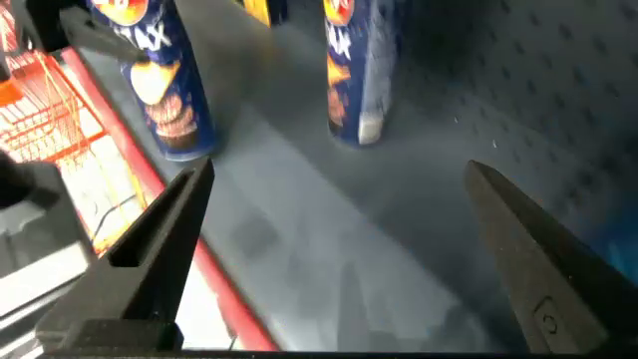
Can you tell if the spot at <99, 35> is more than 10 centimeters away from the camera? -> Yes
